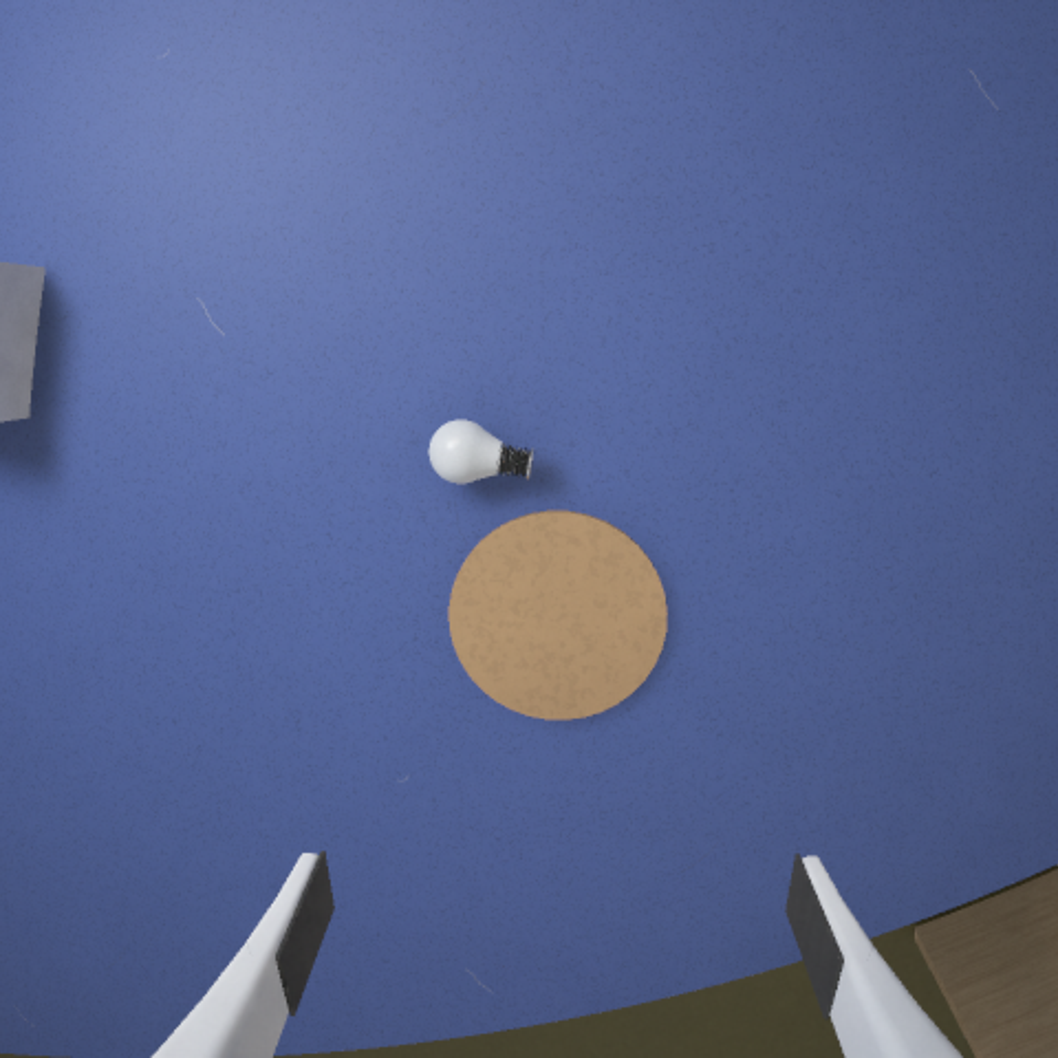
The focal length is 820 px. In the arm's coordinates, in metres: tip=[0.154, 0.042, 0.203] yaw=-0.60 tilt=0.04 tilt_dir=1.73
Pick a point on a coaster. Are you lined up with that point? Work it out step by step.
Coaster: pixel (558, 616)
Going straight down, the gripper lands at: (572, 629)
Offset right in the image ≈ -0.005 m
Offset up in the image ≈ 0.006 m
Image right, in the arm's axes = (cos(yaw), sin(yaw)) = (cos(-0.60), sin(-0.60)) = (0.825, -0.565)
Image up, in the arm's axes = (-sin(yaw), cos(yaw)) = (0.565, 0.825)
Move = offset right × image right + offset up × image up = -0.005 × (0.825, -0.565) + 0.006 × (0.565, 0.825) = (-0.001, 0.008) m
Target = tip + move = (0.154, 0.042) + (-0.001, 0.008) = (0.153, 0.050) m
Distance to move = √((-0.001)² + 0.008²) = 0.008 m
Lined up (within 0.02 m)? 0.008 < 0.02, so yes
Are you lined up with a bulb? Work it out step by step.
Bulb: pixel (474, 455)
Going straight down, the gripper lands at: (572, 629)
Offset right in the image ≈ -0.034 m
Offset up in the image ≈ 0.070 m
Image right, in the arm's axes = (cos(yaw), sin(yaw)) = (cos(-0.60), sin(-0.60)) = (0.825, -0.565)
Image up, in the arm's axes = (-sin(yaw), cos(yaw)) = (0.565, 0.825)
Move = offset right × image right + offset up × image up = -0.034 × (0.825, -0.565) + 0.070 × (0.565, 0.825) = (0.011, 0.077) m
Target = tip + move = (0.154, 0.042) + (0.011, 0.077) = (0.165, 0.119) m
Distance to move = √(0.011² + 0.077²) = 0.078 m
Lined up (within 0.02 m)? 0.078 ≥ 0.02, so no
